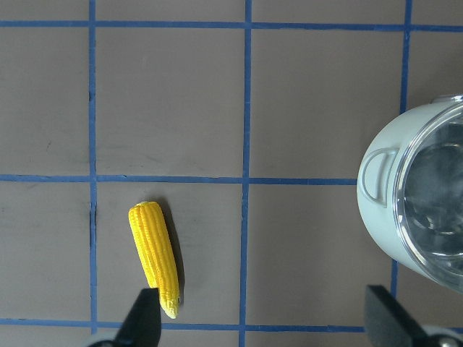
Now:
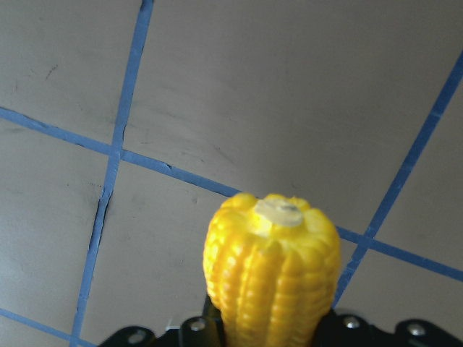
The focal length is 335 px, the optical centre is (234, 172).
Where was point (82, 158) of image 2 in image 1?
[75, 189]
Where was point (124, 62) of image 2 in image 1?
[86, 128]
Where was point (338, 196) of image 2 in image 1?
[219, 160]
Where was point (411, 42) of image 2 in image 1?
[220, 74]
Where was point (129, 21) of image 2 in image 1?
[85, 107]
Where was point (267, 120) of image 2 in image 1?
[168, 132]
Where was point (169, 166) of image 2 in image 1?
[125, 176]
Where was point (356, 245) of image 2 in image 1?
[241, 184]
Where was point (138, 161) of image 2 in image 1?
[107, 179]
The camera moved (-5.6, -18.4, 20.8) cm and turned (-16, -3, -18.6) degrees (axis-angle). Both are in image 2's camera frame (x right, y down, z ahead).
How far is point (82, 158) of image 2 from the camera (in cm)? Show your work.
Same point in image 1: (75, 189)
Lens distortion: small
Corrected for the turn = (75, 189) rotated by (16, 3, 18.6) degrees = (107, 46)
Disparity in y = 46 - 158 = -112 px
Pixels from centre = 46 - 172 = -126 px
Depth = (focal length * move down - pixels from centre * move ahead) / disparity = (335 * (-18.4) - (-126) * 20.8) / (-112) = (-6164 - (-2620.8)) / (-112) = -3543.2 / (-112) = 31.6 cm
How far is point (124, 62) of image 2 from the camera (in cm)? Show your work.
Same point in image 1: (86, 128)
Lens distortion: small
Corrected for the turn = (86, 128) rotated by (16, 3, 18.6) degrees = (132, -17)
Disparity in y = -17 - 62 = -79 px
Pixels from centre = -17 - 172 = -189 px
Depth = (focal length * move down - pixels from centre * move ahead) / disparity = (335 * (-18.4) - (-189) * 20.8) / (-79) = (-6164 - (-3931.2)) / (-79) = -2232.8 / (-79) = 28.3 cm
